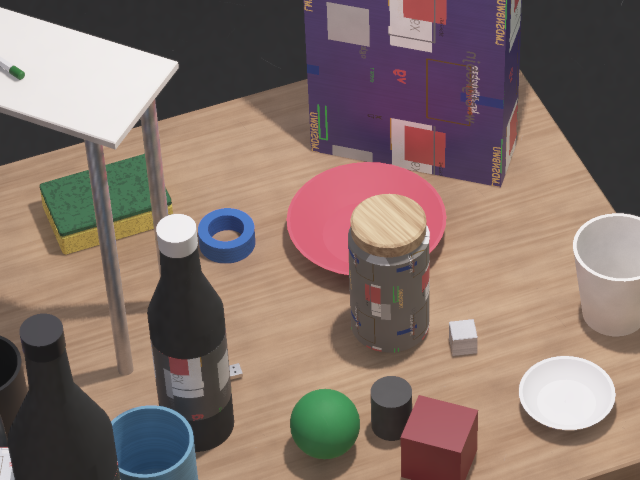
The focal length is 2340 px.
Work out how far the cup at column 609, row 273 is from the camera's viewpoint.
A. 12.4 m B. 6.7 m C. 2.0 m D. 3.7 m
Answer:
C
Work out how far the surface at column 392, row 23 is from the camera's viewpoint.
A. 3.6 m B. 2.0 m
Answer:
B
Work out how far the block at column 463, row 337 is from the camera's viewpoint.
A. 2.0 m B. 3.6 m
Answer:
A
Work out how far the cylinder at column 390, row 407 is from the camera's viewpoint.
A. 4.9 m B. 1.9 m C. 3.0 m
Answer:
B
